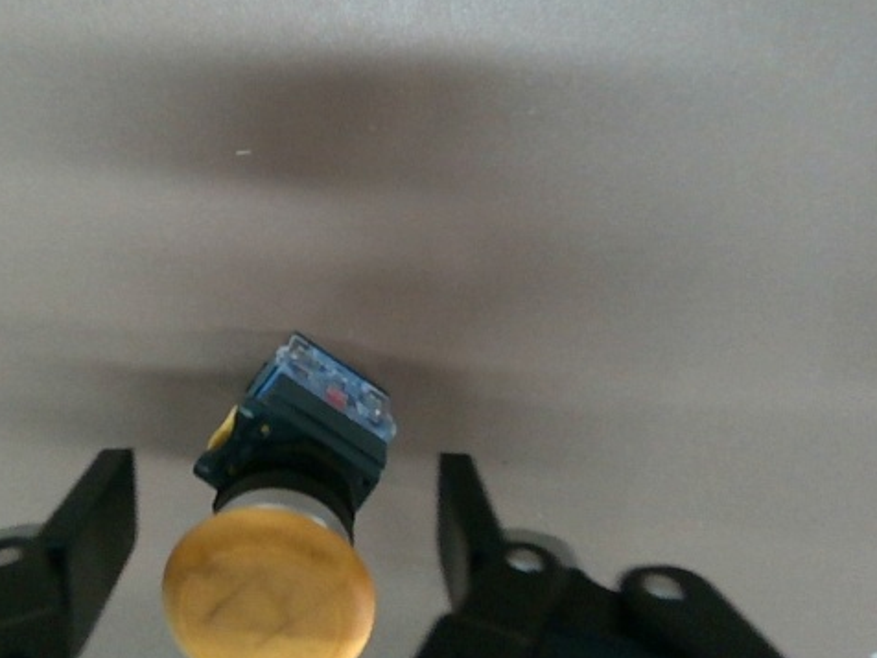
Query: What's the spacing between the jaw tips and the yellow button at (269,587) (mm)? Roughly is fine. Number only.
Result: 40
